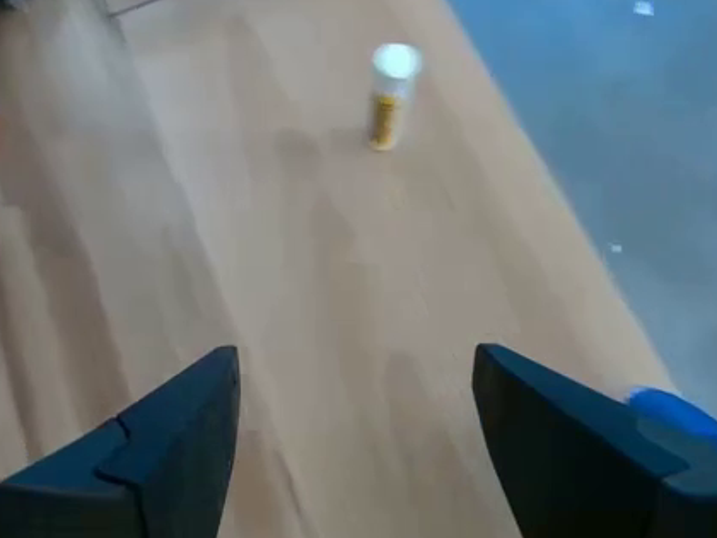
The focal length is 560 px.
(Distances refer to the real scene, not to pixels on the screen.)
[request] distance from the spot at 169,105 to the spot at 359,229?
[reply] 13.5 cm
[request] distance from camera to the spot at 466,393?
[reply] 28.5 cm
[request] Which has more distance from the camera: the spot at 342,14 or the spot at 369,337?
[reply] The spot at 342,14
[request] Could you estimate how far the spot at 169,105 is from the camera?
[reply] 31.7 cm
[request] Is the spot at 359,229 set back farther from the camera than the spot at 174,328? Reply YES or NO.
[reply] NO
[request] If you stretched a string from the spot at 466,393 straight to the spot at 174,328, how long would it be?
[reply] 24.6 cm
